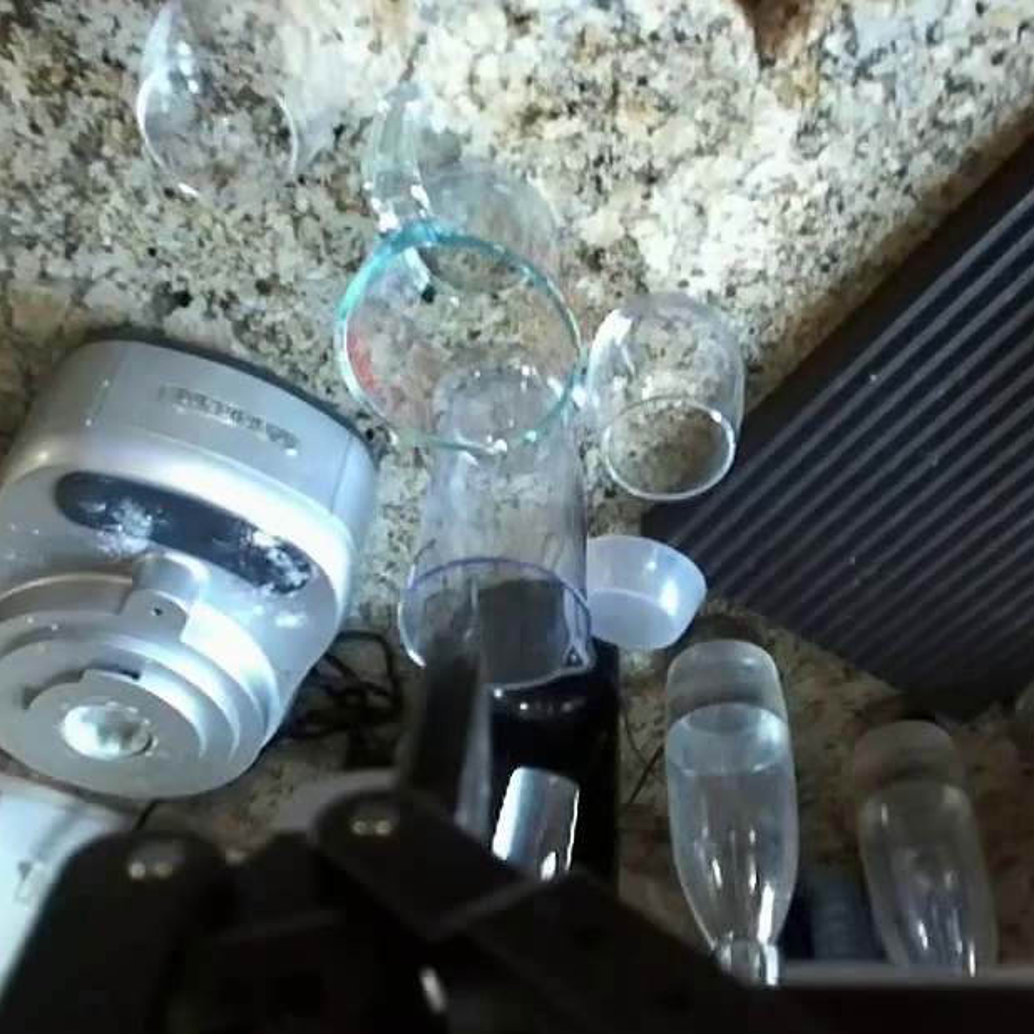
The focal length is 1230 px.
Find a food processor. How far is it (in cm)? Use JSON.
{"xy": [169, 571], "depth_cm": 65.8}
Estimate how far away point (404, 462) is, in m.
0.782
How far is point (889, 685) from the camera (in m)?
0.903
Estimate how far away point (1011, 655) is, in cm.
87.9
